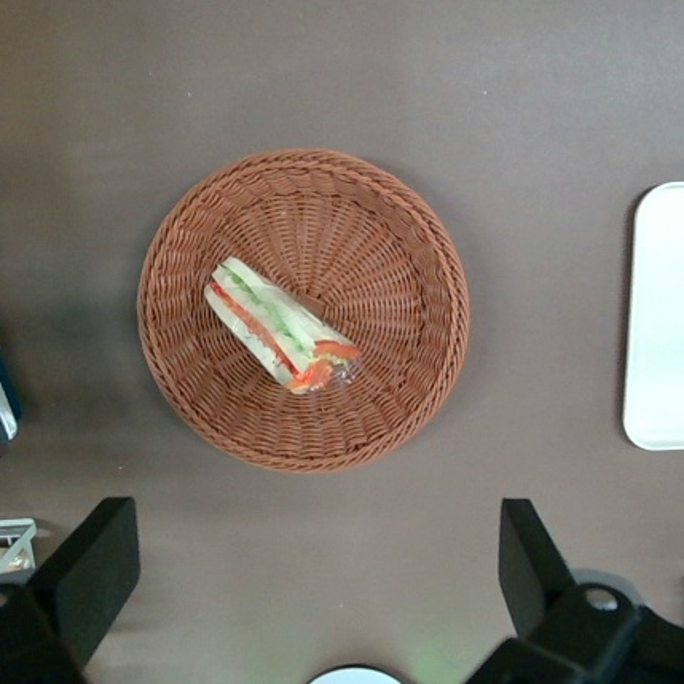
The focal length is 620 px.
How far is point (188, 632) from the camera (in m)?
0.682
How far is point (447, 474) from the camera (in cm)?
63.8
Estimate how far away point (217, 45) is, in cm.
54.9
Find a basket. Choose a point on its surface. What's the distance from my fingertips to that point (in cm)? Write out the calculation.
Where the fingertips would meet: at (323, 507), depth: about 16.3 cm
Basket: at (327, 225), depth: about 56.6 cm
Ahead = object depth - fingertip depth = 56.6 - 16.3 = 40.3 cm
Right of the fingertips: about -2.6 cm
Down from the fingertips: about -12.9 cm
Distance = sqrt(ahead^2 + right^2 + down^2) = sqrt(40.3^2 + (-2.6)^2 + (-12.9)^2) = 42.4 cm
